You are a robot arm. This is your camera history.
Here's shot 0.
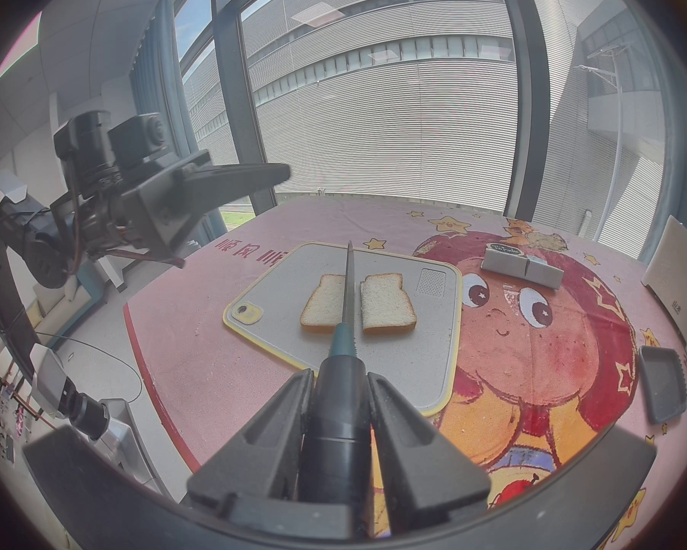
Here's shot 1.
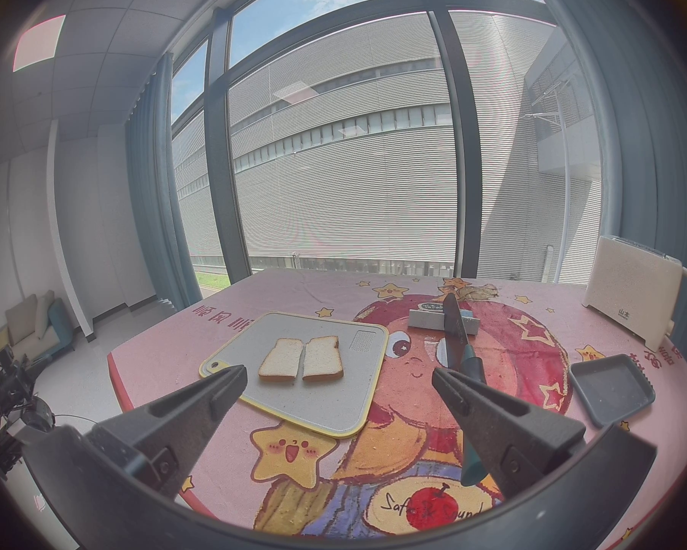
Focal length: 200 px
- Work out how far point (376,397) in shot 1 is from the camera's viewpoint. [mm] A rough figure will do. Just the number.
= 202
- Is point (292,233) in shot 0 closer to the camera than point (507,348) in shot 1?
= no
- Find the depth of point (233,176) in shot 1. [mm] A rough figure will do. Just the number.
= 1195
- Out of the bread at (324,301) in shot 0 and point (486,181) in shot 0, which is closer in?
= bread at (324,301) in shot 0
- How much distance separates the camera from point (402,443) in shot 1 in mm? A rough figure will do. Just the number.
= 148
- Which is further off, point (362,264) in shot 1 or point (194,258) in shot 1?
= point (194,258) in shot 1
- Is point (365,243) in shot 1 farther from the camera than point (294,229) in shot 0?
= yes
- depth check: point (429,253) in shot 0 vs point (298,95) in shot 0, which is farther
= point (298,95) in shot 0
